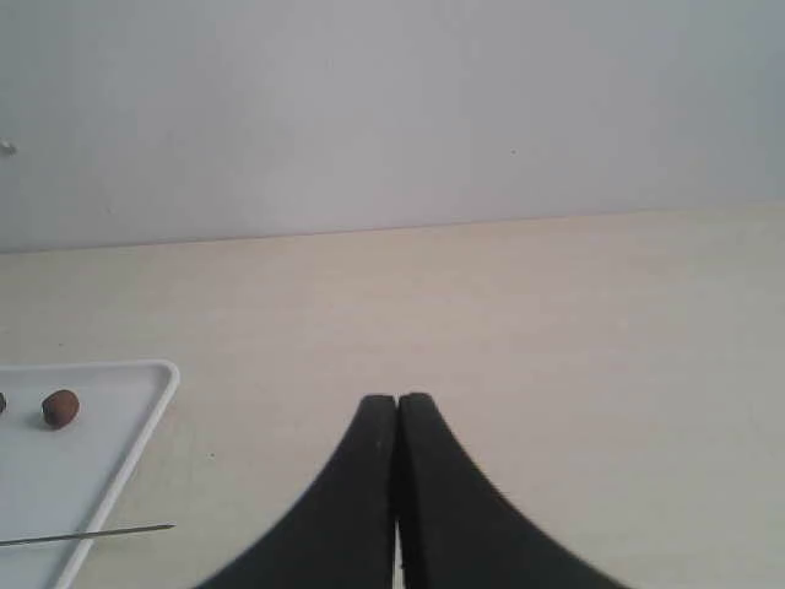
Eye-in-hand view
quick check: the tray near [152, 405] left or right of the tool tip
left
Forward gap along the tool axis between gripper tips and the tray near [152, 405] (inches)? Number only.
11.3
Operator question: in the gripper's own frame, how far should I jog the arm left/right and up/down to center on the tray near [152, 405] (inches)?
6.8 to the left and 6.9 down
